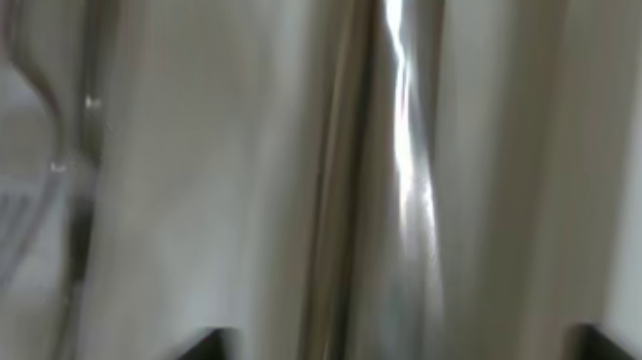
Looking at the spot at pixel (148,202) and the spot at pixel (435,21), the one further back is the spot at pixel (148,202).
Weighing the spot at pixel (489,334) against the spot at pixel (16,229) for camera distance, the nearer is the spot at pixel (489,334).
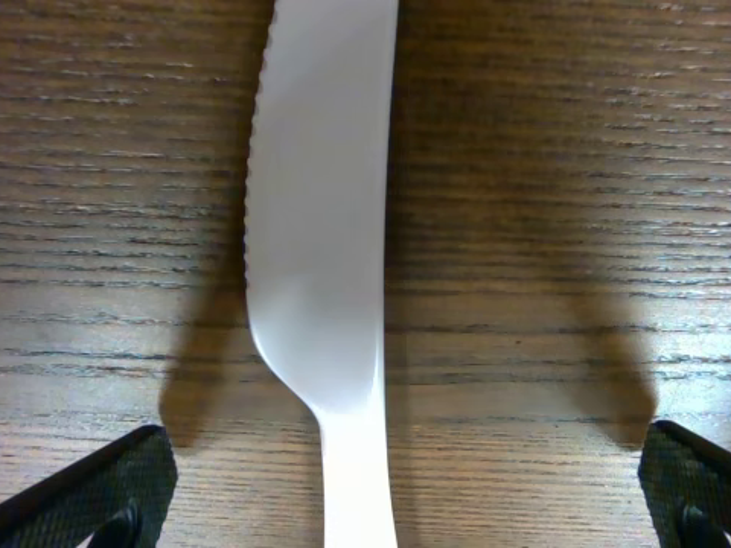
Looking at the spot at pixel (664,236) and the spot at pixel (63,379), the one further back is the spot at pixel (63,379).
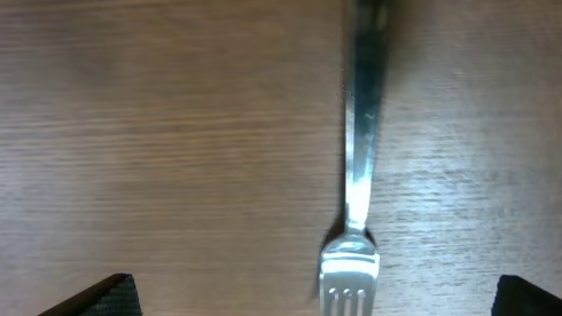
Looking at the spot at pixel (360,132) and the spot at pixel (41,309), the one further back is the spot at pixel (41,309).
